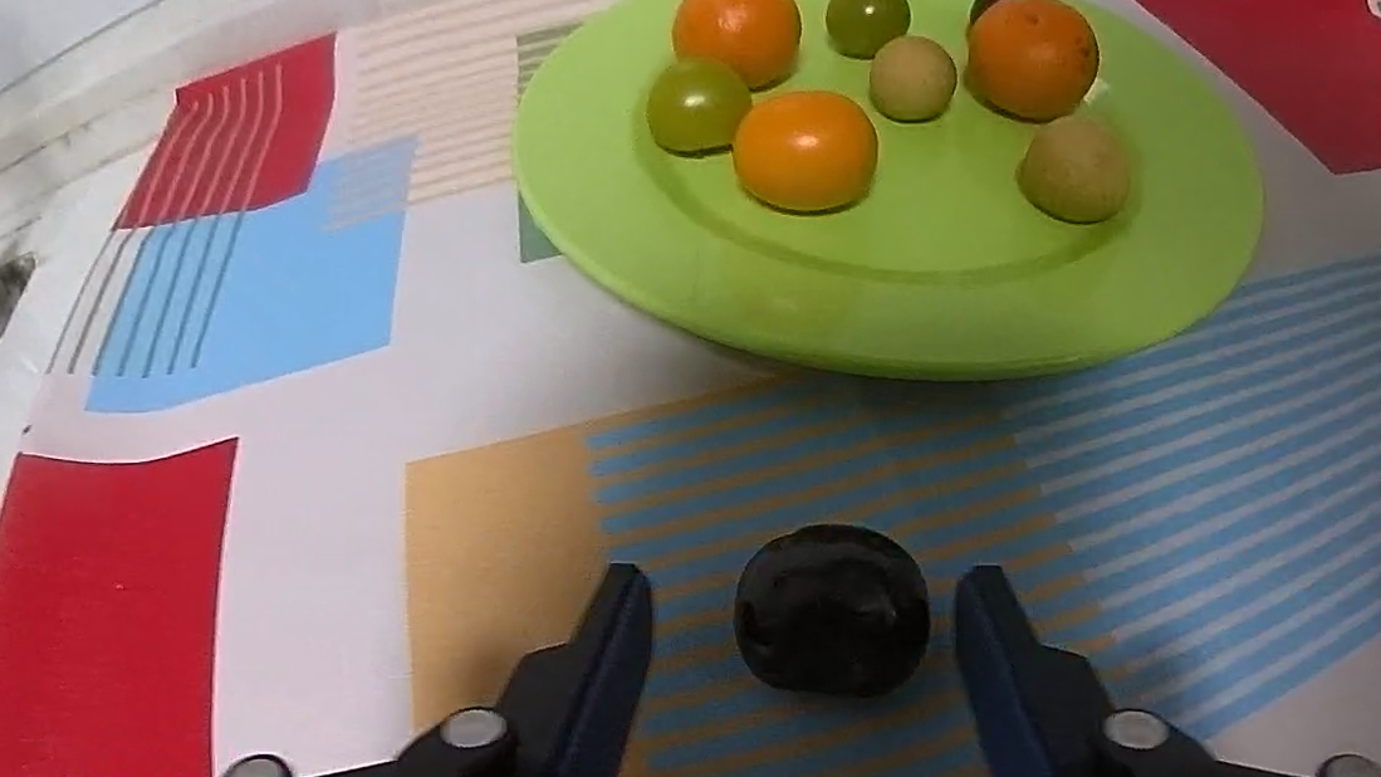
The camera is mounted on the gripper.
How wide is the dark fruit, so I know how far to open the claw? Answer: I'd estimate 3.0 cm.
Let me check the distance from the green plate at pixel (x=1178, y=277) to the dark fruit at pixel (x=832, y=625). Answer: They're about 11.7 cm apart.
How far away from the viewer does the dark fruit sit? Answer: Estimated at 10.9 cm.
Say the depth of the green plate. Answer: About 16.5 cm.
